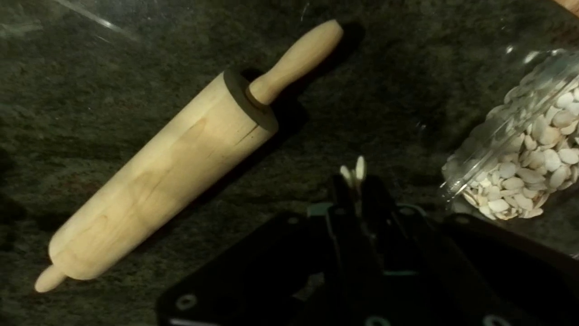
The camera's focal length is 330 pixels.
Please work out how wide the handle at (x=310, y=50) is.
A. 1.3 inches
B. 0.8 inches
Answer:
B. 0.8 inches
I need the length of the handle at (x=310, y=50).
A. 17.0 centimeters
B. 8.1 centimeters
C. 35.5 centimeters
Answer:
B. 8.1 centimeters
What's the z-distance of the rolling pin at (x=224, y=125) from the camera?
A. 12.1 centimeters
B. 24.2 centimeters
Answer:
B. 24.2 centimeters
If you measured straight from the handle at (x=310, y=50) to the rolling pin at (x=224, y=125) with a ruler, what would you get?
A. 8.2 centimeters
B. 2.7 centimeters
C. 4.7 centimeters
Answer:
A. 8.2 centimeters
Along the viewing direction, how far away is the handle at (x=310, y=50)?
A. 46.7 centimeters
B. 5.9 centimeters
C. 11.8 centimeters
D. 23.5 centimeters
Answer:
D. 23.5 centimeters
